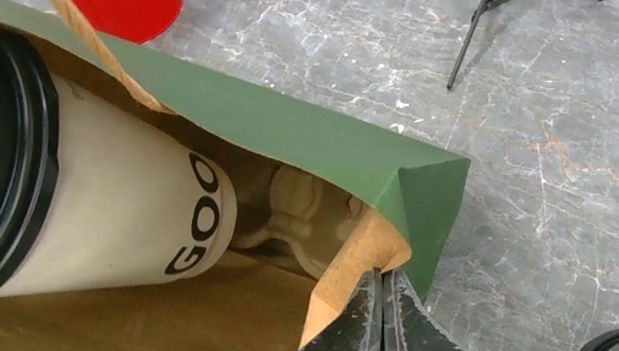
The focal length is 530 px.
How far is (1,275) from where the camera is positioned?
0.16 m

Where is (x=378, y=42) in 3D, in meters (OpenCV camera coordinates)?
(0.067, -0.124, 0.503)

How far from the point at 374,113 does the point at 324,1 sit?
5.50 inches

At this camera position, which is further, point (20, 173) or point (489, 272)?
point (489, 272)

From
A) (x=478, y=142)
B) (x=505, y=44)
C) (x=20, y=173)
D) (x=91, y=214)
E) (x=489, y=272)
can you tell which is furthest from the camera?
(x=505, y=44)

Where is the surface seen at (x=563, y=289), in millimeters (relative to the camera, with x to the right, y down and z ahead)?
(190, 84, 367)

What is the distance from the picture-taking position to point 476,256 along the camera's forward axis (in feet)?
1.28

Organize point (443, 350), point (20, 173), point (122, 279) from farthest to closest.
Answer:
point (122, 279), point (20, 173), point (443, 350)

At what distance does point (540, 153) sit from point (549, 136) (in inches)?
0.77

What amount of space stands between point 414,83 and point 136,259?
332mm

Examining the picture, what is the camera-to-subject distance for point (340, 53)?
50.3 cm

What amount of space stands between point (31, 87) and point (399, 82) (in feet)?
1.16

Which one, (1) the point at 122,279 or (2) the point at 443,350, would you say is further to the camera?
(1) the point at 122,279

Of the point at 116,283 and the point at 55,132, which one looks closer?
the point at 55,132

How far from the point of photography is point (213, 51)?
526mm

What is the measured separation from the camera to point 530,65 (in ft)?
1.53

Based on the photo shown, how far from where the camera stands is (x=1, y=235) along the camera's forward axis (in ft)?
0.51

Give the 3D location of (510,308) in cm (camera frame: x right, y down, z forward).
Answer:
(14.9, 9.8, 36.7)

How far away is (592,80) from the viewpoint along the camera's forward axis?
448mm

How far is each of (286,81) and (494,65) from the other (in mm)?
189

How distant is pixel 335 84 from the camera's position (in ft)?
1.60

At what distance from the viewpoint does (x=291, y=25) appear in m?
0.53

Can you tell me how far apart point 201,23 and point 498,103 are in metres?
0.29
